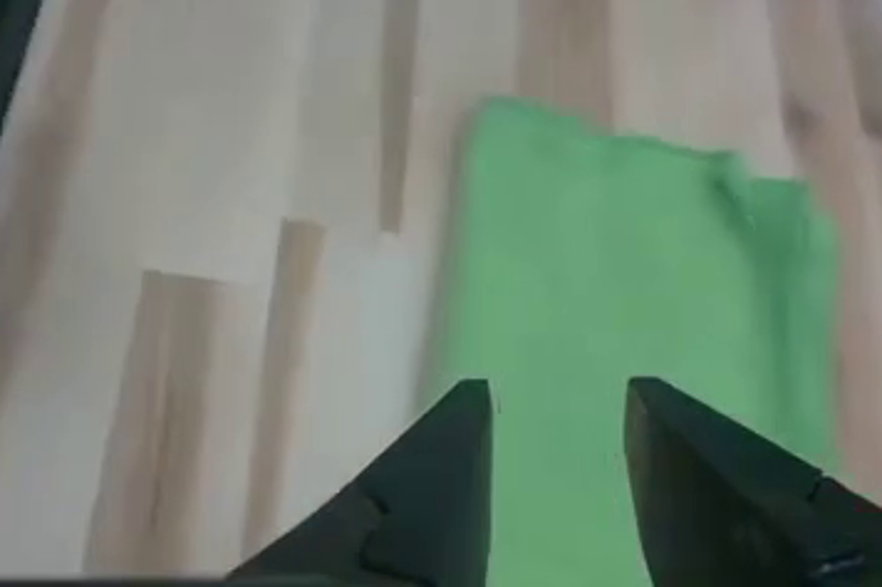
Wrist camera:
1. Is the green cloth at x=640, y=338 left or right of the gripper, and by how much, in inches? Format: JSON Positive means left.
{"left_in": -1.9}
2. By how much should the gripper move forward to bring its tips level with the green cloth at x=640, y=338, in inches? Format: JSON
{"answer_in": 7.1}
